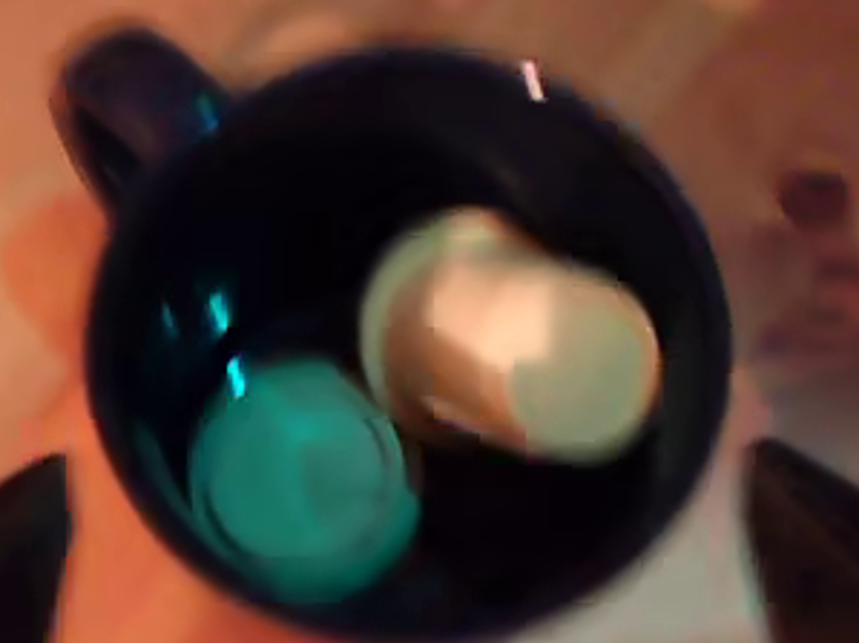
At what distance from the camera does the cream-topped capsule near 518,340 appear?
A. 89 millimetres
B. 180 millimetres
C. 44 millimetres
B

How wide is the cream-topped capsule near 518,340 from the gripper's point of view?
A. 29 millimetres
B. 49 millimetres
A

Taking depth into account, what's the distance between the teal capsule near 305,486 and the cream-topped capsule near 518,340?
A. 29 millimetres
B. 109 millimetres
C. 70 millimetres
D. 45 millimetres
D

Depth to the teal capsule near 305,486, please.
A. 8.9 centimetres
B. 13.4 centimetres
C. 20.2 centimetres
C

